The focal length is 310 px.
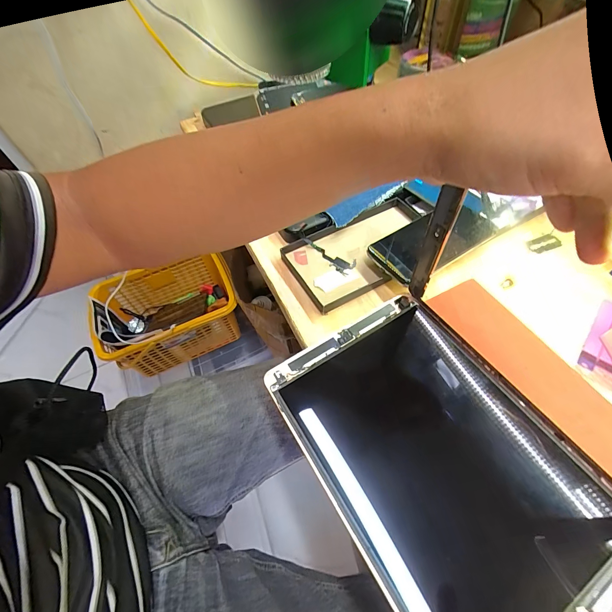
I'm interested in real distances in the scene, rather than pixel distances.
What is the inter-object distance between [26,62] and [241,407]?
22.20 inches

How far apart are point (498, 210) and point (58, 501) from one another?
543 mm

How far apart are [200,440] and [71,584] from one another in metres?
0.155

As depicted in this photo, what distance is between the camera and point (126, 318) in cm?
87.6

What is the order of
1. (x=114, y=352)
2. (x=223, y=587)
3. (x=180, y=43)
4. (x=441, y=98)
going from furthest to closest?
1. (x=114, y=352)
2. (x=180, y=43)
3. (x=223, y=587)
4. (x=441, y=98)

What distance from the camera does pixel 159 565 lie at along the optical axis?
30.1cm

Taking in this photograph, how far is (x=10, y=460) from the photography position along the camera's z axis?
247mm

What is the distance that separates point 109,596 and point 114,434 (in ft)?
0.541

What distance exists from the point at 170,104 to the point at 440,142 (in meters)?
0.628

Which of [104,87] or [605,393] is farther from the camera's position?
[104,87]

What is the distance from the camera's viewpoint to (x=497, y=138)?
0.356 feet

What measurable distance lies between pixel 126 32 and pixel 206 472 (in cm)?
63.2

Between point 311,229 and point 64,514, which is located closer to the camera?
point 64,514

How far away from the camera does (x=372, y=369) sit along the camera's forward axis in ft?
1.339

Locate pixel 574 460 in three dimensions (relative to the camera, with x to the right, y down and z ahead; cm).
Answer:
(19.9, 11.4, 23.0)

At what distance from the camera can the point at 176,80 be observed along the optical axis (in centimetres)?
50.9

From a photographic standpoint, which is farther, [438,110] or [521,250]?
[521,250]

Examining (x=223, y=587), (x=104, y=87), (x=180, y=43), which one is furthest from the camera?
(x=104, y=87)

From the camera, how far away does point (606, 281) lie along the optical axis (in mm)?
322

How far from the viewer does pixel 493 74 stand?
0.365 feet

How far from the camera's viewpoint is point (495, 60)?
11.2 cm

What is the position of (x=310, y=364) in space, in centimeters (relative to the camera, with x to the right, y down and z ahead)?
(0.4, 5.2, 27.8)

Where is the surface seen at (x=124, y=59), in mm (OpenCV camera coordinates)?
(-296, -402, 505)
